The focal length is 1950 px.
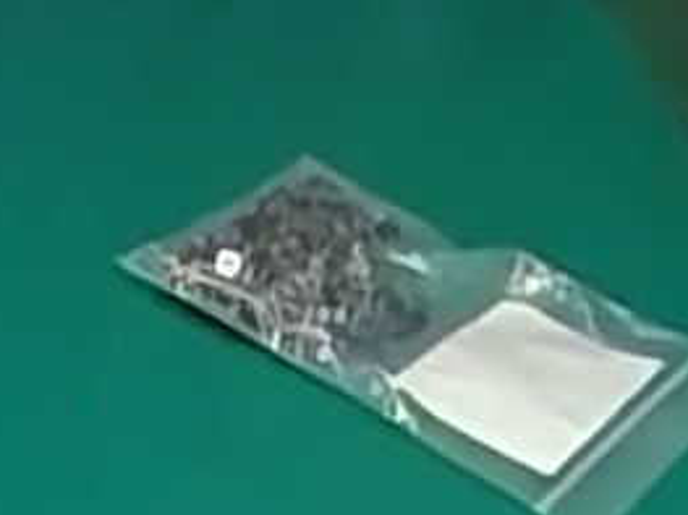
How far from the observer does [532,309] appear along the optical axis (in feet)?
1.865

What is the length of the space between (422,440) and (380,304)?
54 mm

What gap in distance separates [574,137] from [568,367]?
9.28 inches

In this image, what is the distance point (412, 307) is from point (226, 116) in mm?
366

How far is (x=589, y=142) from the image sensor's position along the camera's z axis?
0.756 metres

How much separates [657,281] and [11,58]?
0.378 meters

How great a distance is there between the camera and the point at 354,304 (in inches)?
21.83

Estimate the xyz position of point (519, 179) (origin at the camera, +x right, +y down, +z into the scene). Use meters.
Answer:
(0.067, -0.031, 0.784)

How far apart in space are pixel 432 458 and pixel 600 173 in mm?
245

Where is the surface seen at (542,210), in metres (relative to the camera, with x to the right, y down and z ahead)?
(0.076, -0.018, 0.777)

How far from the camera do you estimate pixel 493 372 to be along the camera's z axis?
1.781ft

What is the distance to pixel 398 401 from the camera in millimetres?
518

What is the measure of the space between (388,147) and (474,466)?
395 mm

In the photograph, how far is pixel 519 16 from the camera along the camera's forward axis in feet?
2.550

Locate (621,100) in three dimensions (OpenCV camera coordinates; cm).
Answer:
(9.7, -5.6, 72.2)

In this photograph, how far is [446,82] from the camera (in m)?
0.824

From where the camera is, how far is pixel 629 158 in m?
0.717

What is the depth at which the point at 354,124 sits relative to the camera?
0.892 meters
